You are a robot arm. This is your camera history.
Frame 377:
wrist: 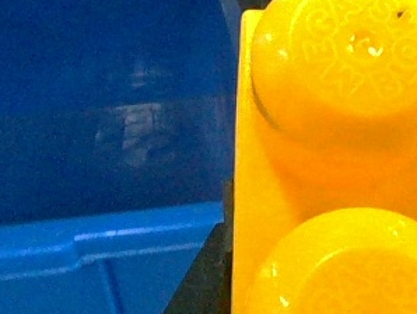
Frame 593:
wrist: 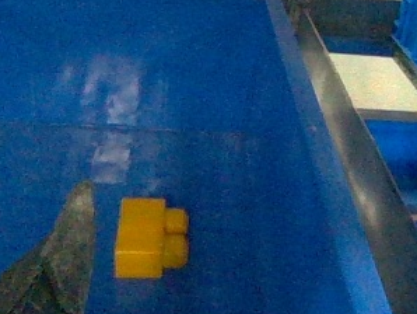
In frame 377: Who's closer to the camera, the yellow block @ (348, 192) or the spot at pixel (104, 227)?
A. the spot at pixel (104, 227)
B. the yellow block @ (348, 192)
B. the yellow block @ (348, 192)
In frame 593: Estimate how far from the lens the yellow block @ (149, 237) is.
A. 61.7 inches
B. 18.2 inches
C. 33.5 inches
B. 18.2 inches
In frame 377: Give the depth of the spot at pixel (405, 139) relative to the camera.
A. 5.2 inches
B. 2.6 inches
B. 2.6 inches
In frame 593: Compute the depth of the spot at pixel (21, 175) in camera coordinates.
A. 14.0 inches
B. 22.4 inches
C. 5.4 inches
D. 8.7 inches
B. 22.4 inches
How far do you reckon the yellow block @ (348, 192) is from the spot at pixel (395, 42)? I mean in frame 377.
0.9 inches
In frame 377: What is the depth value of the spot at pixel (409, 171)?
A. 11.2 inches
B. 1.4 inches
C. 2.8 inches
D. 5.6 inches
C. 2.8 inches
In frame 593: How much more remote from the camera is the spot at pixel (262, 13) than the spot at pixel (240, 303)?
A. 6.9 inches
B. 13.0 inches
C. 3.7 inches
C. 3.7 inches
